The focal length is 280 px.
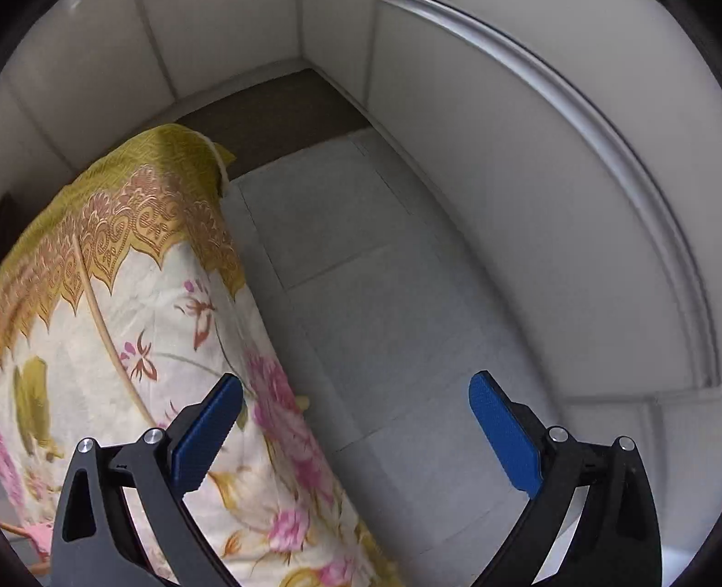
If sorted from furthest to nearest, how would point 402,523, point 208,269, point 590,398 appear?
point 402,523 → point 590,398 → point 208,269

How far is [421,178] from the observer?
0.55 m

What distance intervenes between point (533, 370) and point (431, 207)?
40.3 centimetres

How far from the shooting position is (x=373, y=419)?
44.6 cm

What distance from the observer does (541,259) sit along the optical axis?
35.6 centimetres

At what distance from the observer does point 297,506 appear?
0.14 m

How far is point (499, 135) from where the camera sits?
1.011 ft

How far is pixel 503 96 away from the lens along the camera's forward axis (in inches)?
10.23

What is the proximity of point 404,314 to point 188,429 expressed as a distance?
455mm

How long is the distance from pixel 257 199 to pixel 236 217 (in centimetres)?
6.1

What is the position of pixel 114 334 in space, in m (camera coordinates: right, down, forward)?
(-0.193, 0.031, 0.157)

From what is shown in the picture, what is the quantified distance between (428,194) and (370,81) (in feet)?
0.95

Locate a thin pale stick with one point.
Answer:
(103, 330)

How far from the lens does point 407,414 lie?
1.480ft

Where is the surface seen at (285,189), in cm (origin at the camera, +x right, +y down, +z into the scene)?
(-16.2, -22.6, 56.8)

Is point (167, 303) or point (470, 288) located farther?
point (470, 288)

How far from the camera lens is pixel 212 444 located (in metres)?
0.08

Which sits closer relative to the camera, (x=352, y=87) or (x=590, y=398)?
(x=590, y=398)
